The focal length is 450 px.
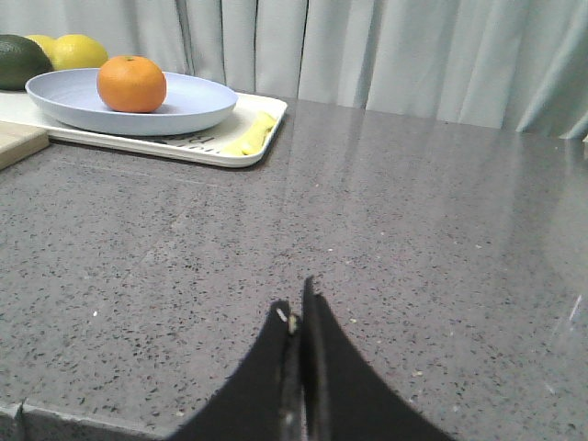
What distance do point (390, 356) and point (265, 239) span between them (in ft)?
0.403

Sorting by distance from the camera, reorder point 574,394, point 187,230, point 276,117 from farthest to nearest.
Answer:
point 276,117 > point 187,230 > point 574,394

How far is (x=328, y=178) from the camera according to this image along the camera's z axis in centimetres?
43.8

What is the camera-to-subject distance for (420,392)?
8.31 inches

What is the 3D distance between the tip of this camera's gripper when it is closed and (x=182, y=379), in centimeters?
10.8

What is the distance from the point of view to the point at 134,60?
501 mm

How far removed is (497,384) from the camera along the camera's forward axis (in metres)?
0.222

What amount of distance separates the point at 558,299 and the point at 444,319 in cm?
9.1

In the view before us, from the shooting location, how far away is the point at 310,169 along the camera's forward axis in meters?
0.455

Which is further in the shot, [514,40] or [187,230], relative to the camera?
[514,40]

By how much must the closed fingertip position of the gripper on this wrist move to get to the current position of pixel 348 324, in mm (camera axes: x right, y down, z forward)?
(28, 31, 131)

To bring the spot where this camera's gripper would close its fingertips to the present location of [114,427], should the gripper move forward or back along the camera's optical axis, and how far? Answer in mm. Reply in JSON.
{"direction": "forward", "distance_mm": 62}

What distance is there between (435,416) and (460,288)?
0.368 feet

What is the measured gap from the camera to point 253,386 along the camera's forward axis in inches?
2.96

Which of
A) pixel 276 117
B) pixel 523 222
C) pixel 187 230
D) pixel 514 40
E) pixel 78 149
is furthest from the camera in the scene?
pixel 514 40

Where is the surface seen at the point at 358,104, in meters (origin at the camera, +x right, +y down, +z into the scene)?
(0.110, -0.172, 0.737)

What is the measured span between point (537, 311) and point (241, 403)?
26.5 centimetres

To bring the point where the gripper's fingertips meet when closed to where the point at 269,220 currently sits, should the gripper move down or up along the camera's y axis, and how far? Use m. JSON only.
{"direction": "up", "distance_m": 0.023}

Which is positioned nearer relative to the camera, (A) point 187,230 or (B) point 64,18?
(A) point 187,230

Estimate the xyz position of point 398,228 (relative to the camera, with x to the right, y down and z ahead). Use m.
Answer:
(0.085, 0.015, 0.361)

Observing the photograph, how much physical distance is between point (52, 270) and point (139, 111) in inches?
11.23

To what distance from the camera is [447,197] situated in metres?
0.432

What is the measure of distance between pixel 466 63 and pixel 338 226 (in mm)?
468

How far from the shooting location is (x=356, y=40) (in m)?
0.696

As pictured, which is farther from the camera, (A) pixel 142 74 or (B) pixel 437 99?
(B) pixel 437 99

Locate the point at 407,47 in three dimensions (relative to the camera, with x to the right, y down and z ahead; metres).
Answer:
(0.175, -0.244, 0.683)

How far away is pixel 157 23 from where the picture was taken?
72.3cm
